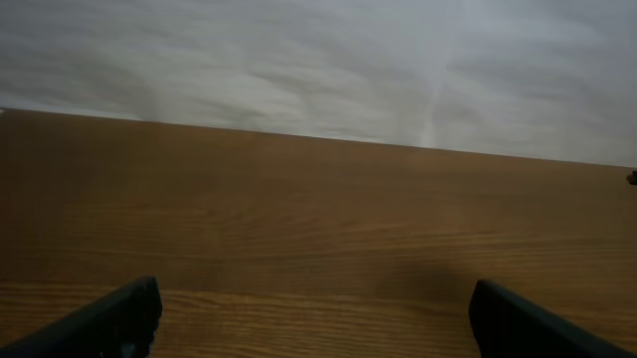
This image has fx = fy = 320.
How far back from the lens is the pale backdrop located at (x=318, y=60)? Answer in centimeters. The depth is 56.7 centimeters.
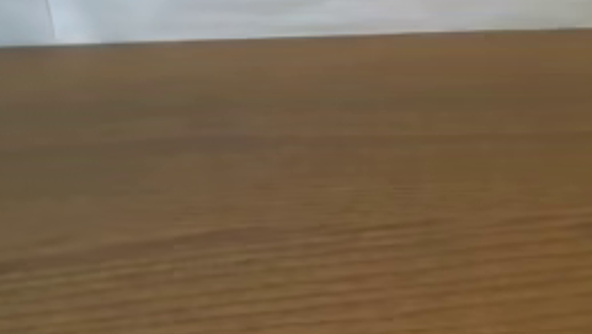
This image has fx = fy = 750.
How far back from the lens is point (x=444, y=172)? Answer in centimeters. The depth is 44.1 centimeters.
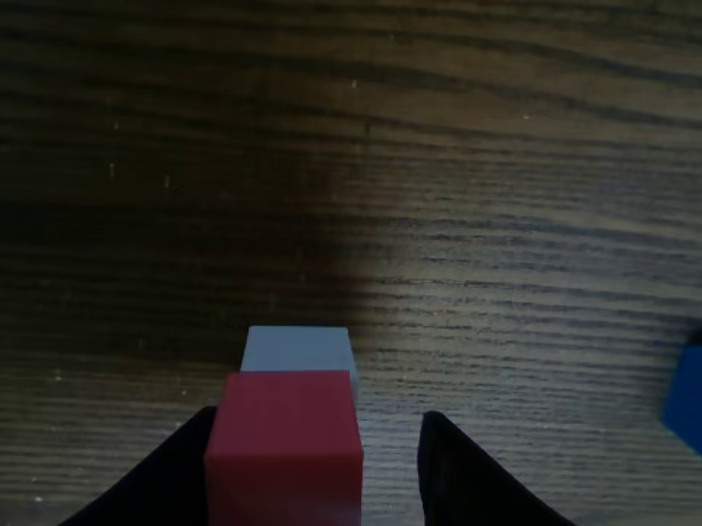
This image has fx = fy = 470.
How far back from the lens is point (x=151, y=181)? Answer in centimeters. The depth is 11.0 centimeters.
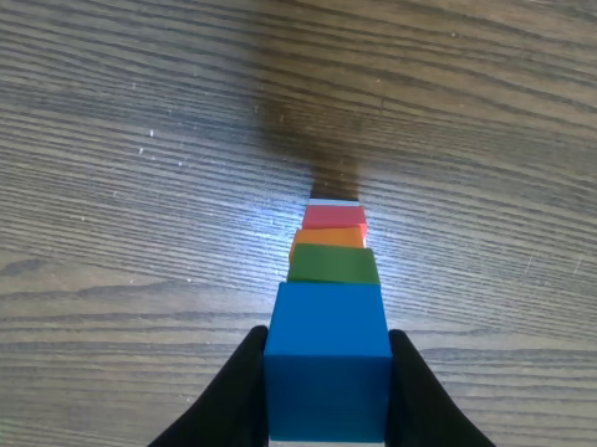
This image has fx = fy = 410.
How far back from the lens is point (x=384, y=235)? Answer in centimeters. The depth is 21.4 centimeters.
